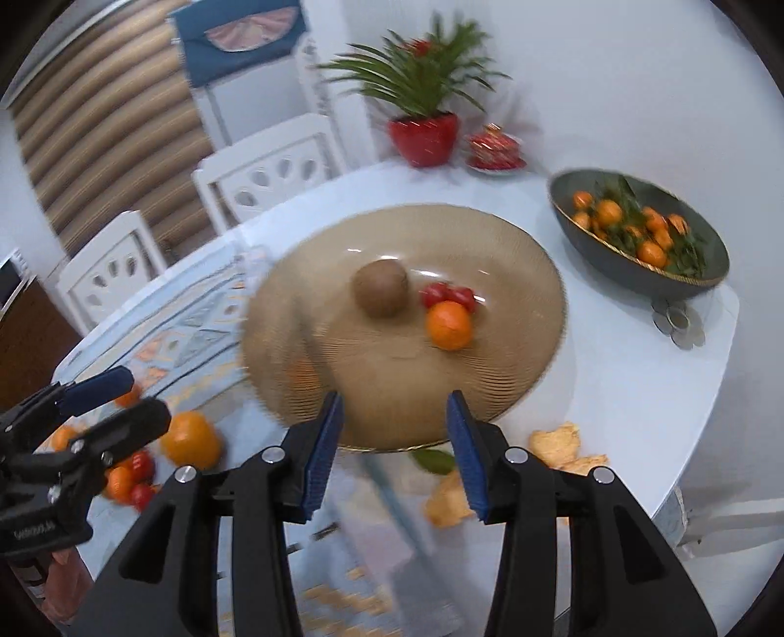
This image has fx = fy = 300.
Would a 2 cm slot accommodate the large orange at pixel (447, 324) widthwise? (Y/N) N.
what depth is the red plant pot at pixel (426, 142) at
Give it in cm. 53.4 cm.
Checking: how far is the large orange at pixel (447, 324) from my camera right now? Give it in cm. 24.9 cm.
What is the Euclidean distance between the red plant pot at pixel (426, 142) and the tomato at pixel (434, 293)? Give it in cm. 41.7 cm.
